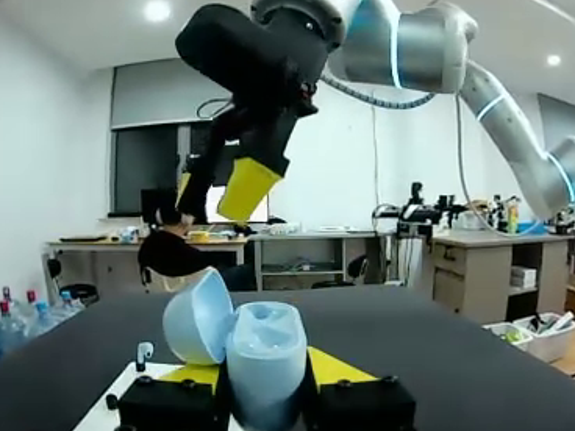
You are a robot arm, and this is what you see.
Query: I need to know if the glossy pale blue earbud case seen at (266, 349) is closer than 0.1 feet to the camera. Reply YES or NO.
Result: NO
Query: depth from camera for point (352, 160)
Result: about 9.6 feet
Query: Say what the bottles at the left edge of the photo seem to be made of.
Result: They seem to be made of clear plastic.
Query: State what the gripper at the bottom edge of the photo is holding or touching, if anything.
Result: It is holding a light blue case with its lid open.
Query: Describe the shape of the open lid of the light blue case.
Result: It is a rounded, hollow dome, like a small cup.
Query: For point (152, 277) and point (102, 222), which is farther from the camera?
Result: point (102, 222)
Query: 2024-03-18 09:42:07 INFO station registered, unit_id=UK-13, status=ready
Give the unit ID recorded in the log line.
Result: The unit ID is UK-13.
